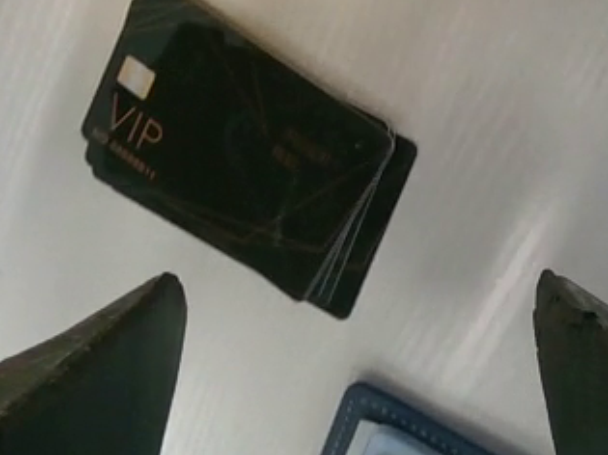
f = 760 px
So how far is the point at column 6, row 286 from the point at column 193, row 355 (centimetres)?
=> ~7.5 centimeters
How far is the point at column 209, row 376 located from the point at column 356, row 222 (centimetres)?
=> ~7.0 centimeters
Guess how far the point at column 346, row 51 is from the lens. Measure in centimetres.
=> ~19.1 centimeters
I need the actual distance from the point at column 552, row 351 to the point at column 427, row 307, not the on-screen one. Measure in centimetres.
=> ~6.1 centimeters
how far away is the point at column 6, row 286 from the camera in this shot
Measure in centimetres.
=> ~26.3 centimeters
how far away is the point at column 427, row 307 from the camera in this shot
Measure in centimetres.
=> ~19.5 centimeters
